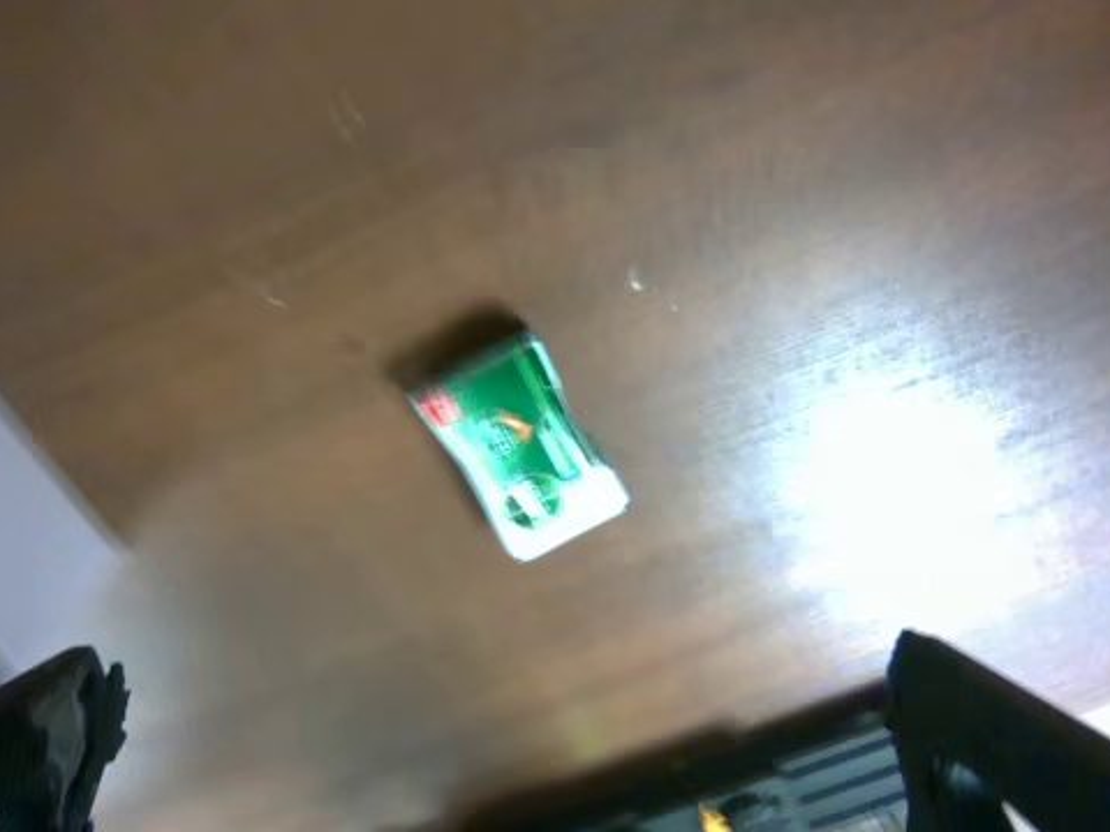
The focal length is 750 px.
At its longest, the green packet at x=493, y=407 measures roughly 8.9 centimeters.
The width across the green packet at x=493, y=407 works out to 4.9 centimeters.
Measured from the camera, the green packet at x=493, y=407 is 30.4 centimeters away.
